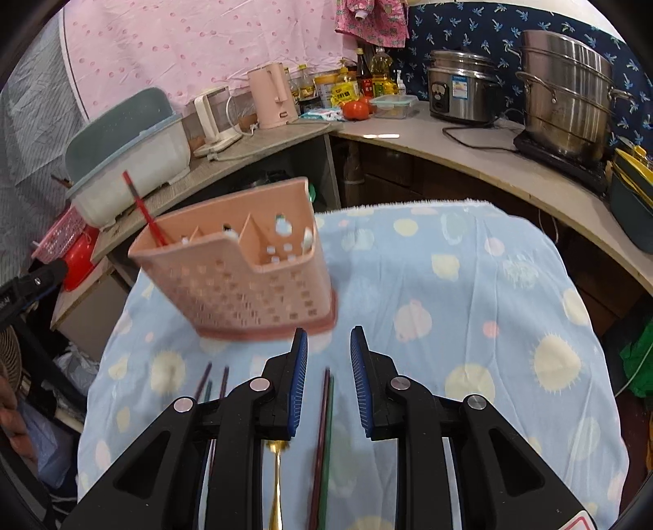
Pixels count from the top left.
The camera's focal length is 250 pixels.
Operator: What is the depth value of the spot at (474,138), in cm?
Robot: Estimated at 54.8cm.
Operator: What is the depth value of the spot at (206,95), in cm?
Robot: Estimated at 58.2cm.
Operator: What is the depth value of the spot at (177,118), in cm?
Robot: Estimated at 49.4cm.
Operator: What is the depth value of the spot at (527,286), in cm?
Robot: Estimated at 23.0cm.
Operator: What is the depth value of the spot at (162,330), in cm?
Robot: Estimated at 30.6cm.
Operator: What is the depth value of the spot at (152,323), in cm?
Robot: Estimated at 31.8cm.
